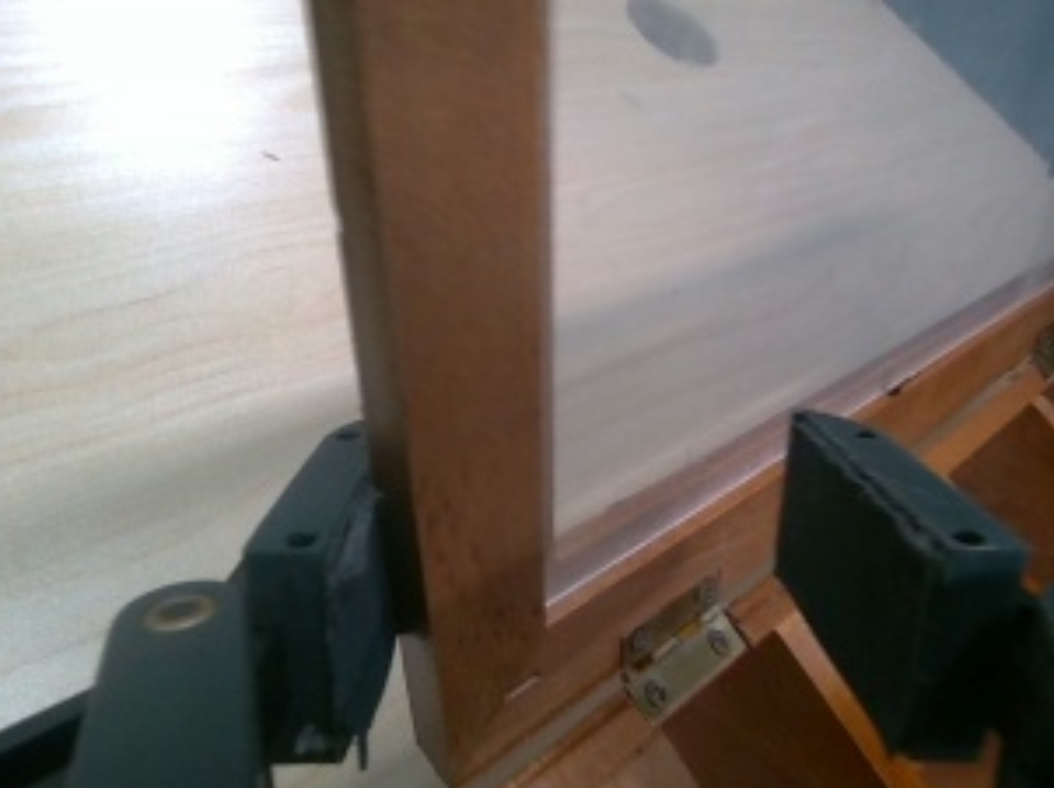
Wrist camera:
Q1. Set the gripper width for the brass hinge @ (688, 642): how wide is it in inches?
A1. Close to 0.4 inches.

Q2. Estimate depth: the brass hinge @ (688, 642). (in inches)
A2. Roughly 4.3 inches.

